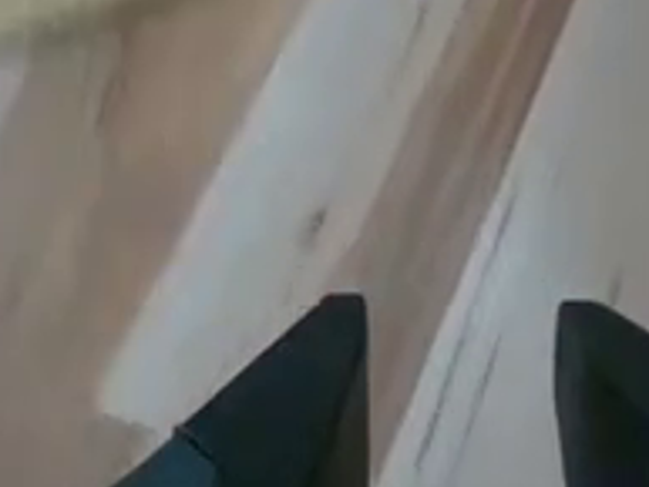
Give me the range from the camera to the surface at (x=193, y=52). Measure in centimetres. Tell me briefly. 19.1 centimetres from the camera.
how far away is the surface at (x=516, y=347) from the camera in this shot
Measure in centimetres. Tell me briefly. Somewhere near 17.2 centimetres.
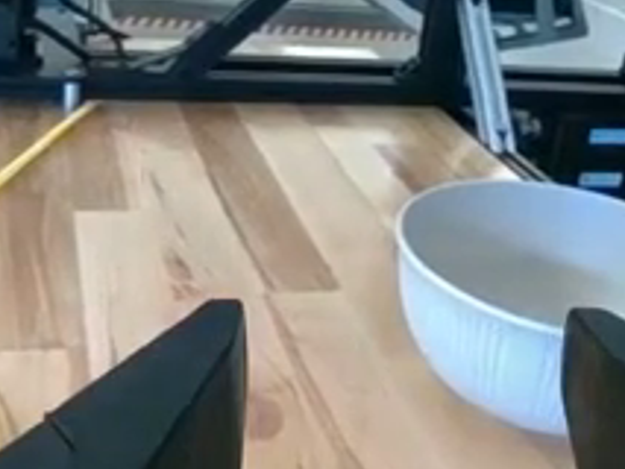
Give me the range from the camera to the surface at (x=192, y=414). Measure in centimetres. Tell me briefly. 7.8 centimetres from the camera.
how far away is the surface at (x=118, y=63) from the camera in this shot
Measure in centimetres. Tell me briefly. Somewhere near 70.6 centimetres.
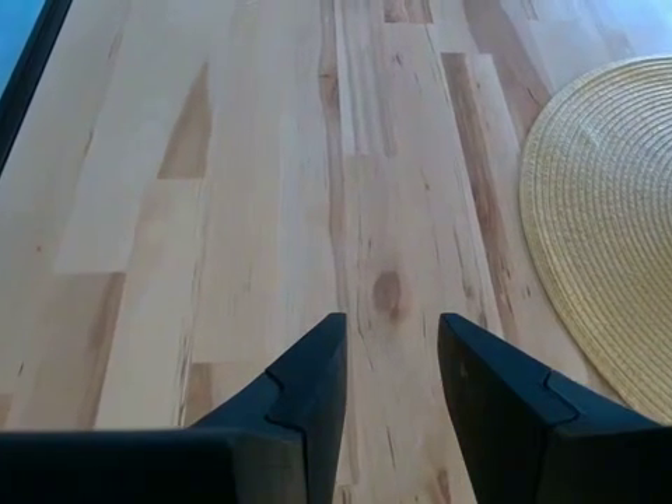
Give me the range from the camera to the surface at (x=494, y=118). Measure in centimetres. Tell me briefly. 34.5 centimetres from the camera.
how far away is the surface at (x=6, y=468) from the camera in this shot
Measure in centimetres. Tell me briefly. Somewhere near 3.6 centimetres.
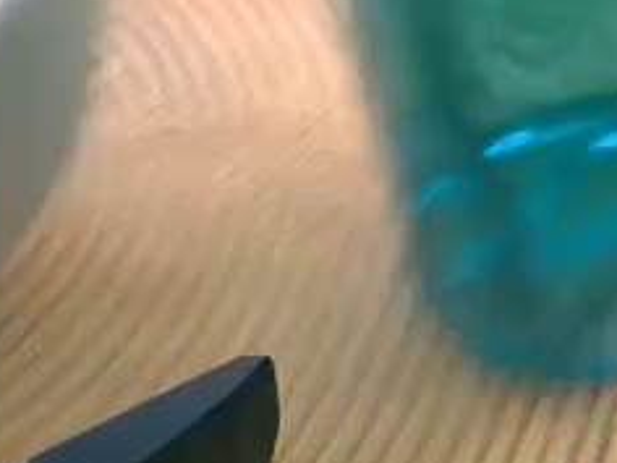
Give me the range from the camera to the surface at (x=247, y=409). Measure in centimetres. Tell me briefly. 10.1 centimetres from the camera.
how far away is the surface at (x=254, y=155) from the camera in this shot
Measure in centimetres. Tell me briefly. Somewhere near 19.4 centimetres.
